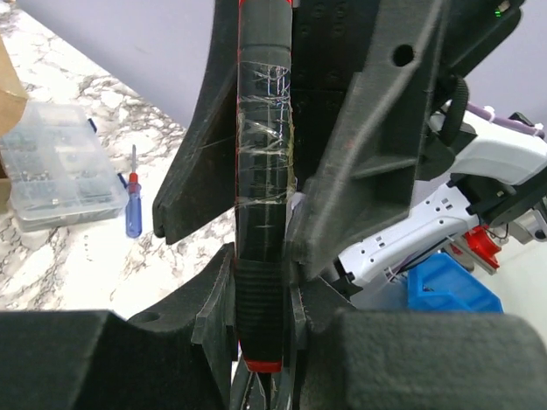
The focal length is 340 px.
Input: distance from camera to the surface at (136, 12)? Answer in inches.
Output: Around 27.0 inches.
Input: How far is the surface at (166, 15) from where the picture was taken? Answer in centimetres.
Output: Around 67.6 centimetres.
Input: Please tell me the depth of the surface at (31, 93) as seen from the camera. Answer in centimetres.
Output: Around 57.8 centimetres.
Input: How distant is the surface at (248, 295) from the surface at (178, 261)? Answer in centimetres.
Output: Around 45.3 centimetres.
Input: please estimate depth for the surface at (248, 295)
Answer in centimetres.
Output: Around 11.1 centimetres.
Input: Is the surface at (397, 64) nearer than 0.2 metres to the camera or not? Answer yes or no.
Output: Yes.
